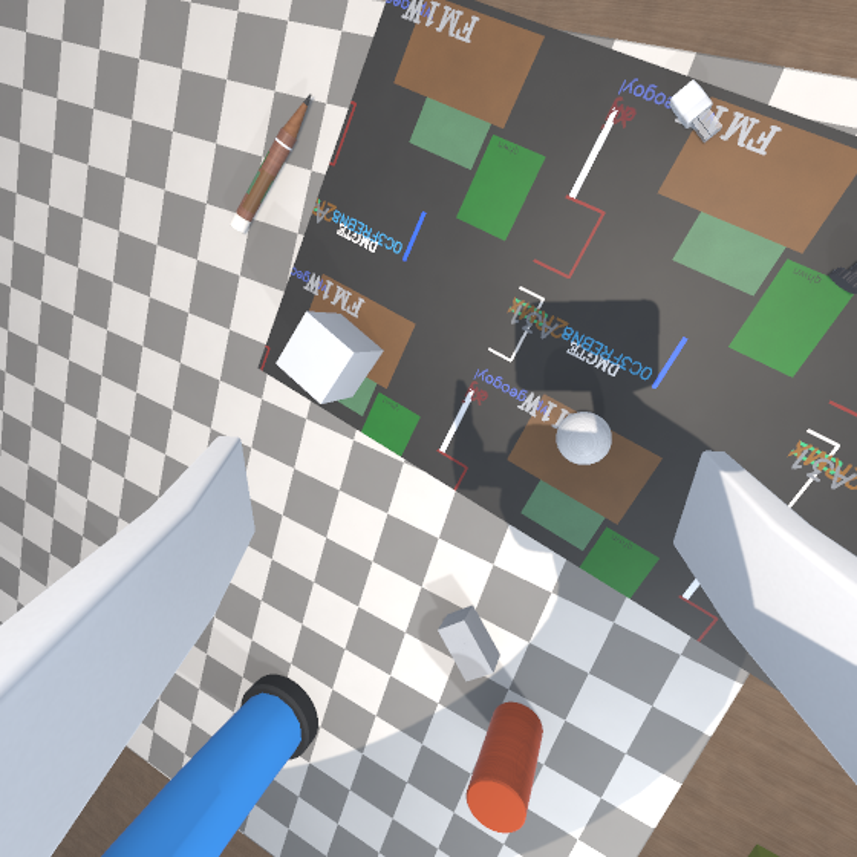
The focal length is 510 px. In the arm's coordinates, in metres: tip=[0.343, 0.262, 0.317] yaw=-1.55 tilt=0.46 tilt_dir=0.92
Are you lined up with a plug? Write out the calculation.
Plug: pixel (695, 110)
Going straight down, the gripper lands at: (582, 375)
Offset right in the image ≈ 0.056 m
Offset up in the image ≈ 0.176 m
Image right, in the arm's axes = (cos(yaw), sin(yaw)) = (cos(-1.55), sin(-1.55)) = (0.021, -1.000)
Image up, in the arm's axes = (-sin(yaw), cos(yaw)) = (1.000, 0.021)
Move = offset right × image right + offset up × image up = 0.056 × (0.021, -1.000) + 0.176 × (1.000, 0.021) = (0.177, -0.052) m
Target = tip + move = (0.343, 0.262) + (0.177, -0.052) = (0.520, 0.210) m
Distance to move = √(0.177² + (-0.052)²) = 0.184 m
Lined up (within 0.02 m)? 0.184 ≥ 0.02, so no
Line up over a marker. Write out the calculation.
Marker: pixel (268, 170)
Going straight down, the gripper lands at: (582, 375)
Offset right in the image ≈ -0.278 m
Offset up in the image ≈ 0.163 m
Image right, in the arm's axes = (cos(yaw), sin(yaw)) = (cos(-1.55), sin(-1.55)) = (0.021, -1.000)
Image up, in the arm's axes = (-sin(yaw), cos(yaw)) = (1.000, 0.021)
Move = offset right × image right + offset up × image up = -0.278 × (0.021, -1.000) + 0.163 × (1.000, 0.021) = (0.157, 0.281) m
Target = tip + move = (0.343, 0.262) + (0.157, 0.281) = (0.500, 0.543) m
Distance to move = √(0.157² + 0.281²) = 0.322 m
Lined up before the move (within 0.02 m)? 0.322 ≥ 0.02, so no
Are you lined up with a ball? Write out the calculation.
Ball: pixel (583, 438)
Going straight down, the gripper lands at: (582, 375)
Offset right in the image ≈ 0.007 m
Offset up in the image ≈ -0.040 m
Image right, in the arm's axes = (cos(yaw), sin(yaw)) = (cos(-1.55), sin(-1.55)) = (0.021, -1.000)
Image up, in the arm's axes = (-sin(yaw), cos(yaw)) = (1.000, 0.021)
Move = offset right × image right + offset up × image up = 0.007 × (0.021, -1.000) + (-0.040) × (1.000, 0.021) = (-0.040, -0.008) m
Target = tip + move = (0.343, 0.262) + (-0.040, -0.008) = (0.303, 0.254) m
Distance to move = √((-0.040)² + (-0.008)²) = 0.041 m
Lined up (within 0.02 m)? 0.041 ≥ 0.02, so no
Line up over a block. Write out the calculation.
Block: pixel (328, 357)
Going straight down, the gripper lands at: (582, 375)
Offset right in the image ≈ -0.194 m
Offset up in the image ≈ 0.007 m
Image right, in the arm's axes = (cos(yaw), sin(yaw)) = (cos(-1.55), sin(-1.55)) = (0.021, -1.000)
Image up, in the arm's axes = (-sin(yaw), cos(yaw)) = (1.000, 0.021)
Move = offset right × image right + offset up × image up = -0.194 × (0.021, -1.000) + 0.007 × (1.000, 0.021) = (0.003, 0.194) m
Target = tip + move = (0.343, 0.262) + (0.003, 0.194) = (0.346, 0.456) m
Distance to move = √(0.003² + 0.194²) = 0.194 m
Lined up before the move (within 0.02 m)? 0.194 ≥ 0.02, so no
